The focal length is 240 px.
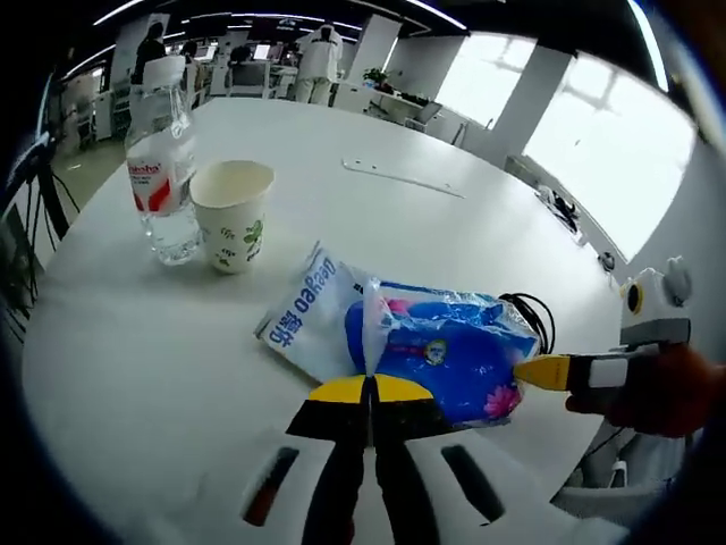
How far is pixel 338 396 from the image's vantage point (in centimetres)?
8.8

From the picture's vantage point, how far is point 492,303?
177 millimetres

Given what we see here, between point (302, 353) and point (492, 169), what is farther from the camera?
point (492, 169)

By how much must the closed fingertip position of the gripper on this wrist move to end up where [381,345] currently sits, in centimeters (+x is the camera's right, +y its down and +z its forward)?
(0.9, -0.8, 0.5)

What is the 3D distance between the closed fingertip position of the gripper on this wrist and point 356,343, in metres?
0.050

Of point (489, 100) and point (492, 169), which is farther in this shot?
point (489, 100)

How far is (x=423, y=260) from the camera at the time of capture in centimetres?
29.0

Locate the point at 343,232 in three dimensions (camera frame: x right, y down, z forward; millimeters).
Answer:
(-32, -45, 276)

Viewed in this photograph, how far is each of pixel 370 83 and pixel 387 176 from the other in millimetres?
3275

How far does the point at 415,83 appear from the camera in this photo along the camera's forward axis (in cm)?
393.4

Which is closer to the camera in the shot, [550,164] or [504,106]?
[550,164]

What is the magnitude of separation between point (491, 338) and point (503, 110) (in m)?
3.506

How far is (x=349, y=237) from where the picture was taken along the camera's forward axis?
0.895 ft

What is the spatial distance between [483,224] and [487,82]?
3.732 meters

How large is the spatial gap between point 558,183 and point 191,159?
2820 millimetres

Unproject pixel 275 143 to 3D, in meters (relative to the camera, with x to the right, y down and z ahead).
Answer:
(-0.186, -0.247, 0.394)

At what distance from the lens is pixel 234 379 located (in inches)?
5.26

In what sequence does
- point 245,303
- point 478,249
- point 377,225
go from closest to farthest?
point 245,303
point 377,225
point 478,249

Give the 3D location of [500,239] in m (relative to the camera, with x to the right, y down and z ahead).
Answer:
(0.264, -0.064, 0.430)

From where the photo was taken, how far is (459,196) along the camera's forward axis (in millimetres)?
506

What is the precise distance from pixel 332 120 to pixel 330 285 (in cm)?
64.3

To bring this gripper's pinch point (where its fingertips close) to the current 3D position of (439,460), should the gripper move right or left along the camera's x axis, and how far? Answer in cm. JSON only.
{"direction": "right", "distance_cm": 2.1}

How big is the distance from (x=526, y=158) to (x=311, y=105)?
2579 mm

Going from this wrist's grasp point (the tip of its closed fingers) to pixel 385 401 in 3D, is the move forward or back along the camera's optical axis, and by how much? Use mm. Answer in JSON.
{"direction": "back", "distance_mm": 39}

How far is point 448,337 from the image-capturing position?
14.3 cm

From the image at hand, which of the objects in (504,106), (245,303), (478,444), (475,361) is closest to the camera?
(478,444)

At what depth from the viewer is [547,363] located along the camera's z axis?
0.127 metres
